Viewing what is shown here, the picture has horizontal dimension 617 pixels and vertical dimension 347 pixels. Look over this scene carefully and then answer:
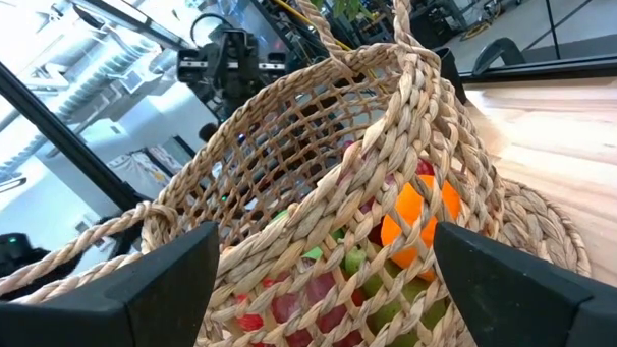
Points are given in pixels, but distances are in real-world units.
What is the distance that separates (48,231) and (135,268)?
5.985m

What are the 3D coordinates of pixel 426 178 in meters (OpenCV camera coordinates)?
(0.068, 0.003, 0.191)

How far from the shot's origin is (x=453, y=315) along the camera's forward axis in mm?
197

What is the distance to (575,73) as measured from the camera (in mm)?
446

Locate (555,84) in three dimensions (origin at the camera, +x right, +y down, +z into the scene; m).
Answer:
(0.346, -0.124, 0.466)

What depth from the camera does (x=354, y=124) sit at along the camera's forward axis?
1.362 feet

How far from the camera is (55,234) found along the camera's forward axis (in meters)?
4.674

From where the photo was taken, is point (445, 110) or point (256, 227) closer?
point (445, 110)

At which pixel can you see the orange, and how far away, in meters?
[408,203], 0.187 meters

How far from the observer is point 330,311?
17.4 centimetres

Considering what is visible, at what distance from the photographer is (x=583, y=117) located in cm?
37.4

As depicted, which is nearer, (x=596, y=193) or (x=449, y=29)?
(x=596, y=193)

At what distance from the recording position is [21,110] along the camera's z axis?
0.633 meters

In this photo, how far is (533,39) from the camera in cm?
281.7

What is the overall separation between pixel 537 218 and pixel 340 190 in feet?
0.770

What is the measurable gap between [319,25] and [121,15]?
10.814 ft

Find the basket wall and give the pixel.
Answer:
[415,113]

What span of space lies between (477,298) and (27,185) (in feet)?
20.198

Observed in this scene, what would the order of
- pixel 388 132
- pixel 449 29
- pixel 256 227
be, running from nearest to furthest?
1. pixel 388 132
2. pixel 256 227
3. pixel 449 29
